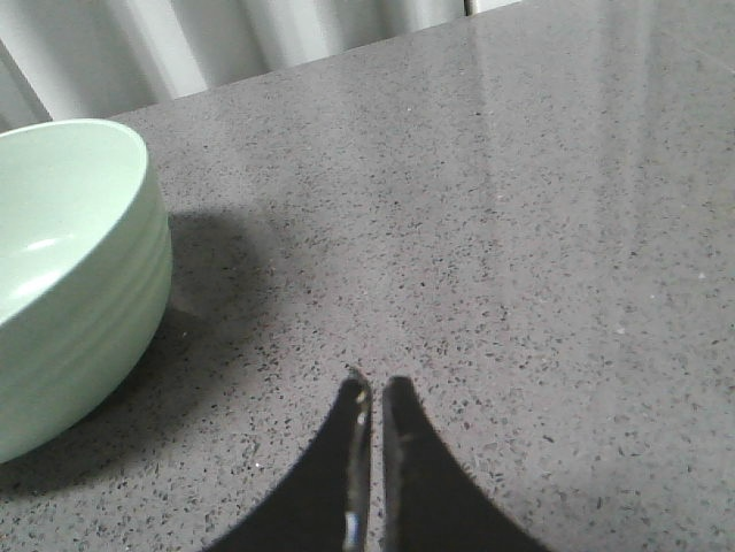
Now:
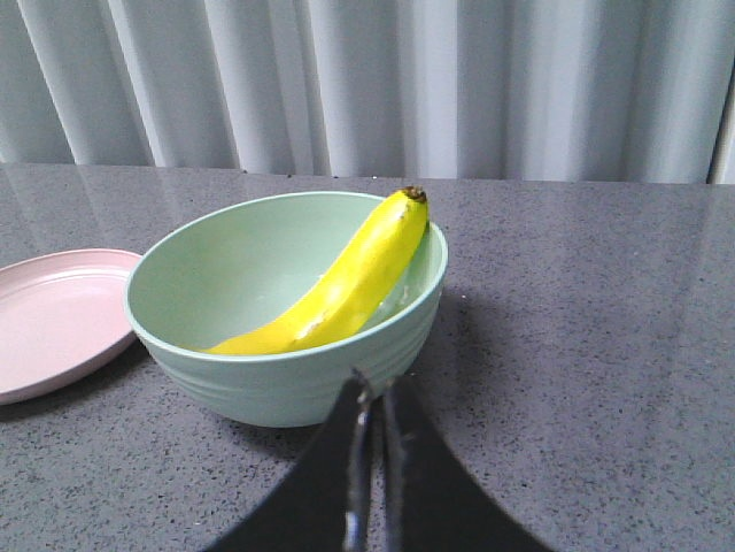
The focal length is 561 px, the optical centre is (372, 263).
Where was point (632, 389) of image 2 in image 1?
[430, 255]
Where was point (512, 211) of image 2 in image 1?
[276, 105]
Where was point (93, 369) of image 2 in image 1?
out of view
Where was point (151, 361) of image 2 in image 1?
out of view
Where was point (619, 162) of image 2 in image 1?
[375, 19]
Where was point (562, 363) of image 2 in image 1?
[354, 255]
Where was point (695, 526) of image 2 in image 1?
[522, 382]
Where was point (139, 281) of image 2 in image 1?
out of view
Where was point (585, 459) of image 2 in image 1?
[394, 354]
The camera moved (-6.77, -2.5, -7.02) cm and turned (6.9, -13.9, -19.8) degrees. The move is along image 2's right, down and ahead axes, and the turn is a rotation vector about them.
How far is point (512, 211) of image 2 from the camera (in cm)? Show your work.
Match in image 1: (276, 105)
Lens distortion: small
Corrected for the turn = (276, 105) rotated by (-6.9, 13.9, 19.8) degrees = (457, 176)
Parallax in x = 457 - 512 = -55 px
Pixels from centre = 457 - 372 = 85 px
Depth = (focal length * move right - pixels from centre * move ahead) / parallax = (561 * (-6.77) - 85 * (-7.02)) / (-55) = (-3797.97 - (-596.7)) / (-55) = -3201.27 / (-55) = 58.2 cm
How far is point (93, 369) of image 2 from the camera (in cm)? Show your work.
Match in image 1: out of view, so can't triangulate
Estimated depth: about 39.7 cm
